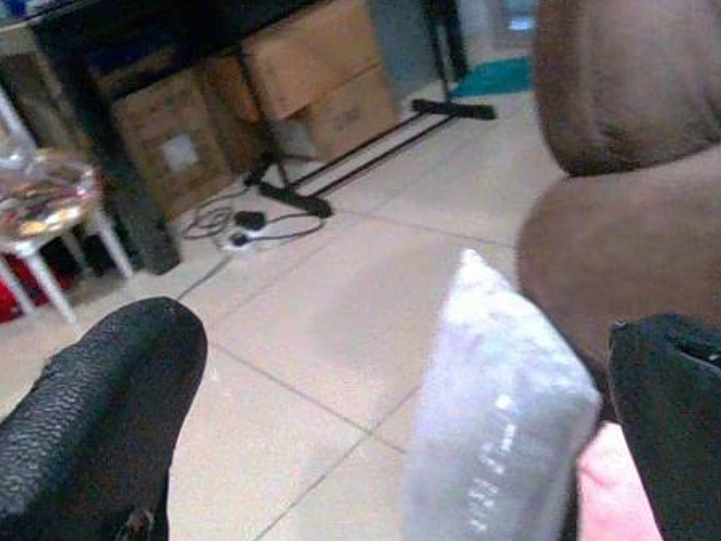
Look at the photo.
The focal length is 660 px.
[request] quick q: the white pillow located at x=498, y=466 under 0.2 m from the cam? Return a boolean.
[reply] False
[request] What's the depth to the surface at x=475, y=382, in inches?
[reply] 24.2 in.
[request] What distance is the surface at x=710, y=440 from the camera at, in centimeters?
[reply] 7.4 cm.
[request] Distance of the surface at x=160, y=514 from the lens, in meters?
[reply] 0.082 m.
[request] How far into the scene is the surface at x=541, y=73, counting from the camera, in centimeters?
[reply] 78.0 cm.
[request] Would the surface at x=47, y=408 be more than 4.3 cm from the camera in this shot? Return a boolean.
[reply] True
